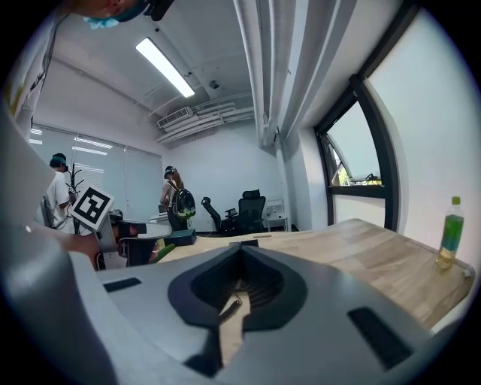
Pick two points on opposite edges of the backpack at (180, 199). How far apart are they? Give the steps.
True size ≈ 29.2 cm
Endpoints: (172, 201), (193, 198)
Size in pixels = √((193 - 172)² + (201 - 198)²) = 21 px
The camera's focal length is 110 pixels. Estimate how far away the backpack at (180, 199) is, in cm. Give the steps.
Distance from the camera = focal length × true size / size in pixels = 110 × 29.2 / 21 = 153.0 cm
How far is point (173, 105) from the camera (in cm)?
218.8
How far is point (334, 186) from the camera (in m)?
1.161
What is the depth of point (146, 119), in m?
2.229
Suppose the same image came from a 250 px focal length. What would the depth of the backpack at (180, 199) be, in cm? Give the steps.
Distance from the camera = focal length × true size / size in pixels = 250 × 29.2 / 21 = 347.6 cm
